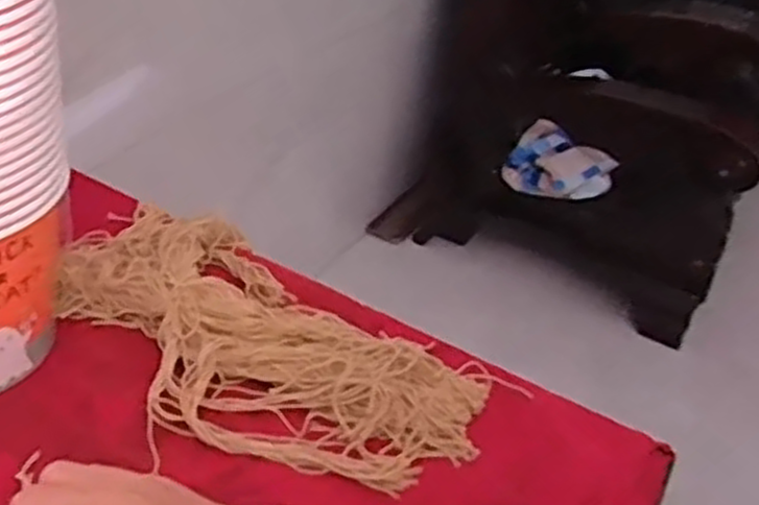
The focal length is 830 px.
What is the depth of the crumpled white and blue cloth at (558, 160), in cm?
193.2
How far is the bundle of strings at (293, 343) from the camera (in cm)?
59.8
